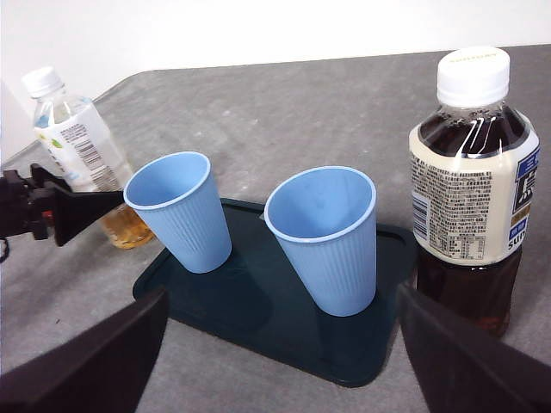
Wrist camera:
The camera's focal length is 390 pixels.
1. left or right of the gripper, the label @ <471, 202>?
right
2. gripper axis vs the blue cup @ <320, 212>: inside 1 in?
nope
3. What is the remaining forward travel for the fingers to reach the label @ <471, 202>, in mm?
79 mm
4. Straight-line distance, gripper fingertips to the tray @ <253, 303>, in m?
0.249 m
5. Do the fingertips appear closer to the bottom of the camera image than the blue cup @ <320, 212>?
yep
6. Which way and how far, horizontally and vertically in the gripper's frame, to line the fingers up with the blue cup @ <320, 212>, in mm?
33 mm to the right / 55 mm down
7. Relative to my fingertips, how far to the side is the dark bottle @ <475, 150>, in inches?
3.6 in to the right
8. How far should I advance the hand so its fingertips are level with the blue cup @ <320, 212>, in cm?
20.5 cm
